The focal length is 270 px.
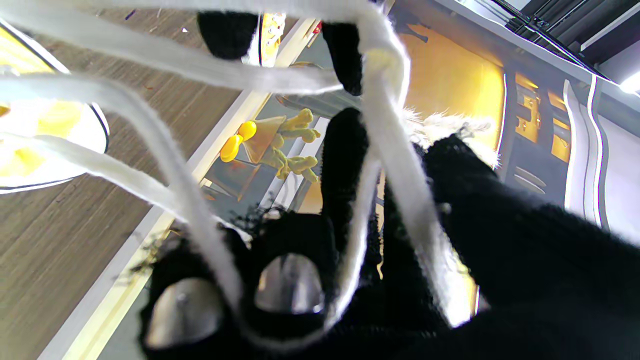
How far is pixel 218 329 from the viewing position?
0.056 m

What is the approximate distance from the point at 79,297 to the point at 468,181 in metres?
0.448

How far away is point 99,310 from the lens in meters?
0.335

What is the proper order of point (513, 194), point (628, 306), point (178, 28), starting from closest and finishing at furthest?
point (628, 306) → point (513, 194) → point (178, 28)

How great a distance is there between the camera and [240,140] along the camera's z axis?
47.0 cm

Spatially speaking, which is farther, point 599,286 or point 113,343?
point 113,343

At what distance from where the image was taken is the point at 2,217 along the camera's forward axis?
0.195m

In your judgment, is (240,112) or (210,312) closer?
(210,312)

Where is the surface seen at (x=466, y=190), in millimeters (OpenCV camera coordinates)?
(35, 1, 65)

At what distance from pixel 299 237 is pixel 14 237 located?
0.281 m

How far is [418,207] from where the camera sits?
70 millimetres

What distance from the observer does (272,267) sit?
0.199 feet

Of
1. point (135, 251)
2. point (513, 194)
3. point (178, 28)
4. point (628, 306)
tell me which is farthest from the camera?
point (135, 251)

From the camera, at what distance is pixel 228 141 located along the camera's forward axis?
465 millimetres

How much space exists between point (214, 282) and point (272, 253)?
1.5cm

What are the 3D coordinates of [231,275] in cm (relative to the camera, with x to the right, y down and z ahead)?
(-2.0, 2.1, 6.3)

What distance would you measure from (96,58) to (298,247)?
23.3 centimetres

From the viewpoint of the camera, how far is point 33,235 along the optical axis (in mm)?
229

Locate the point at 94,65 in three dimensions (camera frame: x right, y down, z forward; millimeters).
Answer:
(-164, -87, 198)

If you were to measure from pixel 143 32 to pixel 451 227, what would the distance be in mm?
279

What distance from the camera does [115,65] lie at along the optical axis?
0.217 meters

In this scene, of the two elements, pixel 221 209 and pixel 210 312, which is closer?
pixel 210 312

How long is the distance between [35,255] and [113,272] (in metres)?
0.116
